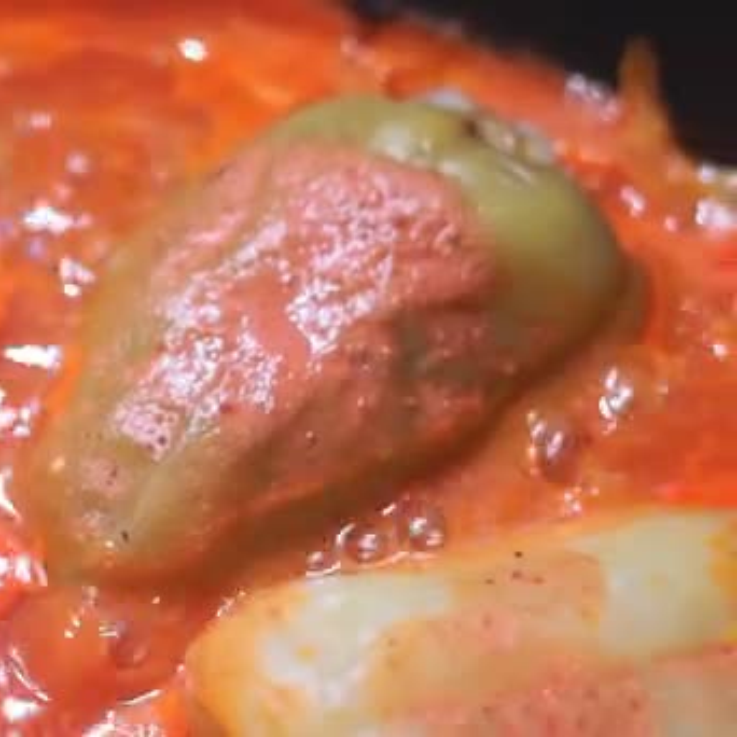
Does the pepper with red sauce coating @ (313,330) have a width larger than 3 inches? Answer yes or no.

No

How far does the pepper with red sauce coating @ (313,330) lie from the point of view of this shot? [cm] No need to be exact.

Roughly 36 centimetres

